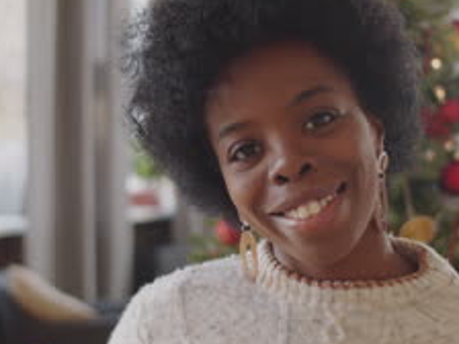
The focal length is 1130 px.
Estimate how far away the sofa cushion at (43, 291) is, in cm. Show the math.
Opposite edges: (7, 267), (93, 319)
Physical span ≈ 41.6 cm
Span in the image = √((93 − 7)² + (319 − 267)²) = 100 px
Distance from the camera = focal length × physical span / span in the image = 1130 × 41.6 / 100 = 470.1 cm
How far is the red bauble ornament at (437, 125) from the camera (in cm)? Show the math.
Opposite edges: (423, 126), (451, 127)
Physical span ≈ 6.0 cm
Span in the image = √((451 − 423)² + (127 − 126)²) = 28 px
Distance from the camera = focal length × physical span / span in the image = 1130 × 6.0 / 28 = 242.1 cm
